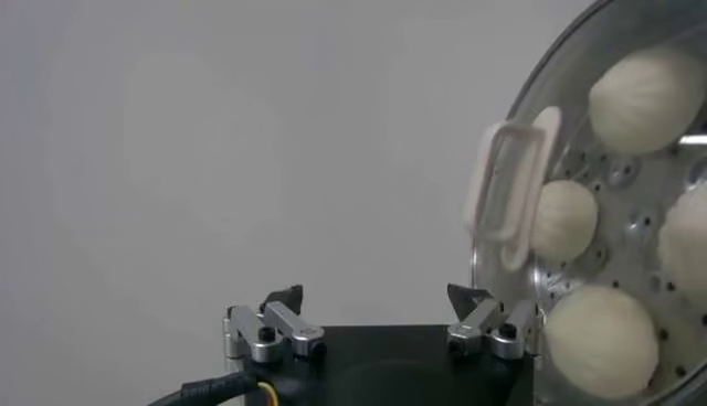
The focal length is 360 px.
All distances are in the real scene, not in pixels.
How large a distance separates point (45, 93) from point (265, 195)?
37.7 cm

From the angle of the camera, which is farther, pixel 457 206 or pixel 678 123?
pixel 457 206

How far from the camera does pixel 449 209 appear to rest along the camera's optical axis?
2.087 ft

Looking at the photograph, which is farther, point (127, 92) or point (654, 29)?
point (127, 92)

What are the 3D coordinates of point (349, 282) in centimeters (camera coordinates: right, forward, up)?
(-1.3, 65.0, -13.7)

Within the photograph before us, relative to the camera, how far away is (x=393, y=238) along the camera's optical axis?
64.1cm

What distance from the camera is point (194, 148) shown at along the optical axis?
0.606 metres

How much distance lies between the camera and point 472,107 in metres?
0.614

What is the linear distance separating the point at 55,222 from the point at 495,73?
77.5 centimetres

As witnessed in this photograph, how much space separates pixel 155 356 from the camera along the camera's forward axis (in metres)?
0.656

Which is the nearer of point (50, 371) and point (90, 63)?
point (90, 63)

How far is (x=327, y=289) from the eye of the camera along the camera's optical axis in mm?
651

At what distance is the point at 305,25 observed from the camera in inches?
23.10

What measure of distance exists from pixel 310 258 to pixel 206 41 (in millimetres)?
400

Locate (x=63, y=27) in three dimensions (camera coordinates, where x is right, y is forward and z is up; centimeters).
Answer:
(-45.8, 56.0, 28.0)

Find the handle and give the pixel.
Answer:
[508, 181]

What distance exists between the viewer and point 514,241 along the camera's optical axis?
10.36 inches

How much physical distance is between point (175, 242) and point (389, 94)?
0.446 metres
